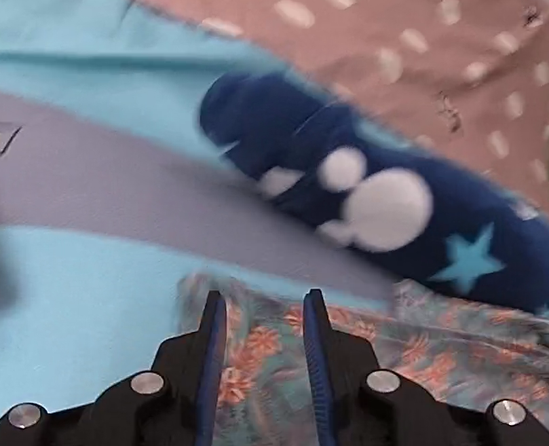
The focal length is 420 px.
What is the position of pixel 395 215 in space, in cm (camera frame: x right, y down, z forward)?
(8.8, -0.5, 29.6)

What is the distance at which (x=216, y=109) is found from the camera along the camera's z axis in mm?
300

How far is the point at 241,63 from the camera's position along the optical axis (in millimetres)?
488

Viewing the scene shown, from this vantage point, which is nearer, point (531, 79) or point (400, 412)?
point (400, 412)

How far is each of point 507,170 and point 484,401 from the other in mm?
774

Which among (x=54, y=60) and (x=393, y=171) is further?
(x=54, y=60)

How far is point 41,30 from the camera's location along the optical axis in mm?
364

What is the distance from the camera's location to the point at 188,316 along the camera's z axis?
203mm

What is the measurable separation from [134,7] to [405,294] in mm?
439

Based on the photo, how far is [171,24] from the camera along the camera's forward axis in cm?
46.2

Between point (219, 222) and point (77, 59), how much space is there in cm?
25.1

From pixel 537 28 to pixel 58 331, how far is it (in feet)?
4.420

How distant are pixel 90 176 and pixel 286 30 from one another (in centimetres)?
45.0

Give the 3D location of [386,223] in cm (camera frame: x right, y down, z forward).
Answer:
(8.2, 0.0, 30.0)

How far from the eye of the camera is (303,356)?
0.201m

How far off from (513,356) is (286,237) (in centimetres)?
20.3

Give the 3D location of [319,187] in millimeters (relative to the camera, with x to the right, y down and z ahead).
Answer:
(33, -26, 304)

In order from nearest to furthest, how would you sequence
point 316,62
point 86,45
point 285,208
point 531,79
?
point 285,208 < point 86,45 < point 316,62 < point 531,79

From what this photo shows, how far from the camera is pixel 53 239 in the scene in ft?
0.676

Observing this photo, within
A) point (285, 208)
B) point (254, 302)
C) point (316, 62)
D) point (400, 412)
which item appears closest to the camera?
point (400, 412)

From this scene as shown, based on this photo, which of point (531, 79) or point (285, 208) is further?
point (531, 79)

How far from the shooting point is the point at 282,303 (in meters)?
0.221

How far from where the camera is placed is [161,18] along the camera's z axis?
460 millimetres
